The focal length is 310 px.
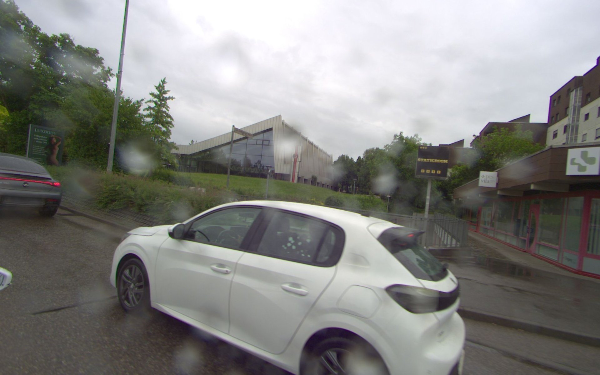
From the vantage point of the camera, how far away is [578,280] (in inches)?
356

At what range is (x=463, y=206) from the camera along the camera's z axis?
36520mm

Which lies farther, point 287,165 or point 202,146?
point 202,146

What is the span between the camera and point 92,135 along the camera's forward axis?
14077mm

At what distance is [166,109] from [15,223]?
27497 mm

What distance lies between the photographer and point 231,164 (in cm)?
938

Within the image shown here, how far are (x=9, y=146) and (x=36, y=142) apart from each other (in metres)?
4.54

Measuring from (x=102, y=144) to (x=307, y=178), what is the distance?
202ft

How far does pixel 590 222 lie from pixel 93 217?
15598 millimetres

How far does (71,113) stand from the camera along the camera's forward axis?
13278mm

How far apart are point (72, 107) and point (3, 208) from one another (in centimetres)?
877

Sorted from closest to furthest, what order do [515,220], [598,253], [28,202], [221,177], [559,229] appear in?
[28,202], [598,253], [559,229], [515,220], [221,177]

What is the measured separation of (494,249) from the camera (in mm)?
14918

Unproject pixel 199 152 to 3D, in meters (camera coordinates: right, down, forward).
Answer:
(-23.22, -9.57, 70.58)

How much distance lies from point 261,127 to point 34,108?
5005cm

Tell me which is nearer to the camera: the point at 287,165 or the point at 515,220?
the point at 515,220

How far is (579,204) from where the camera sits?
37.6ft

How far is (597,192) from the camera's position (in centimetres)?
996

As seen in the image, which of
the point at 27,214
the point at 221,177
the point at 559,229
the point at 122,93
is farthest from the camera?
the point at 221,177

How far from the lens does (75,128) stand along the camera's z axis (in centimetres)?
1324

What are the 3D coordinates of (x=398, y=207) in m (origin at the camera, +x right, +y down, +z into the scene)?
(14.99, 1.63, 47.56)

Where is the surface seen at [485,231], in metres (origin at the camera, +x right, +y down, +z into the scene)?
(14.90, 2.75, 24.99)
